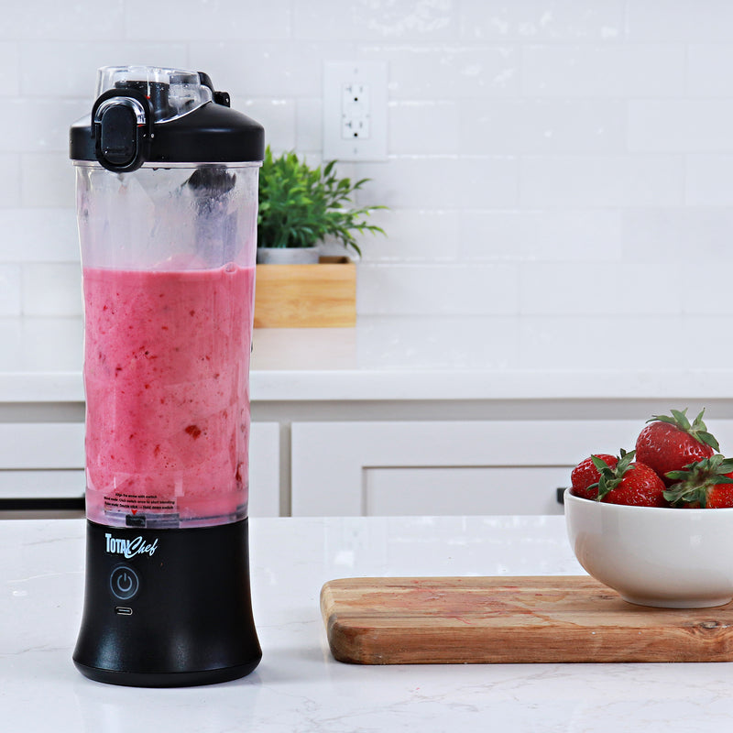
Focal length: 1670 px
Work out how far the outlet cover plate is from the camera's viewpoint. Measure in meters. around 2.01 m
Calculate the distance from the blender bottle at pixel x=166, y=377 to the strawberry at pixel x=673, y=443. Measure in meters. around 0.26 m
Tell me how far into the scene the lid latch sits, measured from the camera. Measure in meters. around 0.70 m
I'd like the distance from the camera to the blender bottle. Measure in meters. around 0.72 m
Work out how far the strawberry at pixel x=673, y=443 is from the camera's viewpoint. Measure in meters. around 0.82 m
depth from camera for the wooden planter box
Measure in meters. around 1.83 m
